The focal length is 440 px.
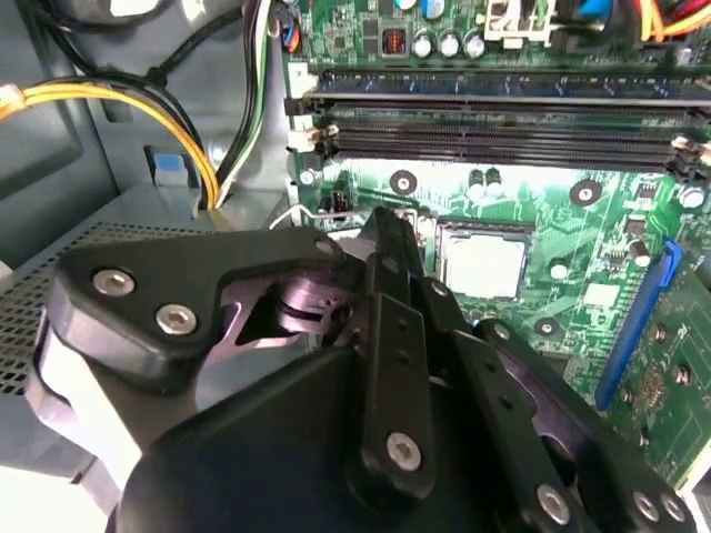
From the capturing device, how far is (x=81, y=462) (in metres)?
0.103

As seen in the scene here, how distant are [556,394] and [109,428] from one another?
92 millimetres

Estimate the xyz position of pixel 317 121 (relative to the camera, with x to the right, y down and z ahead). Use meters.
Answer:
(-0.015, -0.058, 0.179)

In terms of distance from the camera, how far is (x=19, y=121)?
0.591 feet

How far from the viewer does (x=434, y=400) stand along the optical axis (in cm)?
8.8

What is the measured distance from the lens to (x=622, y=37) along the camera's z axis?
12.6cm

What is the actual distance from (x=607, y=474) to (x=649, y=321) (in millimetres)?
138

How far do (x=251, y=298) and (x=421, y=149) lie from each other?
0.108m

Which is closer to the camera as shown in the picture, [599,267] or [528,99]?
[528,99]

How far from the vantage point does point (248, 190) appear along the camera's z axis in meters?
0.222

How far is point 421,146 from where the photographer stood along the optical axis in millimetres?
177

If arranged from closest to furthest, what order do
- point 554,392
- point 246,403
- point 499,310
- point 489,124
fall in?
point 246,403 → point 554,392 → point 489,124 → point 499,310

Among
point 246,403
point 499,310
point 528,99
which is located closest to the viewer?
point 246,403

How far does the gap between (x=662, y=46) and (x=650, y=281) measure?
99mm

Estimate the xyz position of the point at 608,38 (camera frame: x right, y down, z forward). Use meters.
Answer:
(0.075, -0.067, 0.128)

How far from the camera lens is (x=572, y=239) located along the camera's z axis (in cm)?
19.3

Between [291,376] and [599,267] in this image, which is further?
[599,267]

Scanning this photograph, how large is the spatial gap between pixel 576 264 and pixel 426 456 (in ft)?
0.545

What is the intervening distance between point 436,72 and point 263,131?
8.5 cm

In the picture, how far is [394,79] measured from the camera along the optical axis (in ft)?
0.507

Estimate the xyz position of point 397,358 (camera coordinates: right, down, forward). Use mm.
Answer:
(8, 18, 82)

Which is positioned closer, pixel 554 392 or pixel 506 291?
pixel 554 392

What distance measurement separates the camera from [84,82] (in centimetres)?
13.3
